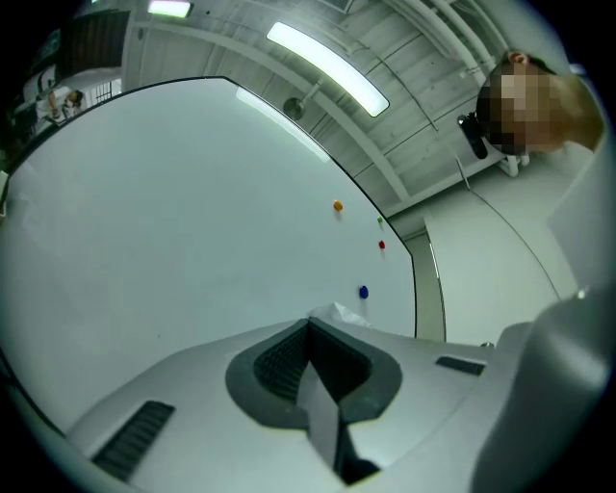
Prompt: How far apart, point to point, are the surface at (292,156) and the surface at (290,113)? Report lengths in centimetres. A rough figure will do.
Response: Roughly 108 cm.

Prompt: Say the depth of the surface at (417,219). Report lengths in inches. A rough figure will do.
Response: Estimated at 60 in.

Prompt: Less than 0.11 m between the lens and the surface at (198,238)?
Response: no

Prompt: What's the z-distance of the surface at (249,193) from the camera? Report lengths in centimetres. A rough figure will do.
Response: Around 24 cm.

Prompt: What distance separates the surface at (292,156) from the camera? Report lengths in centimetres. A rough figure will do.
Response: Roughly 35 cm.

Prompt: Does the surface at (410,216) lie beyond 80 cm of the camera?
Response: yes

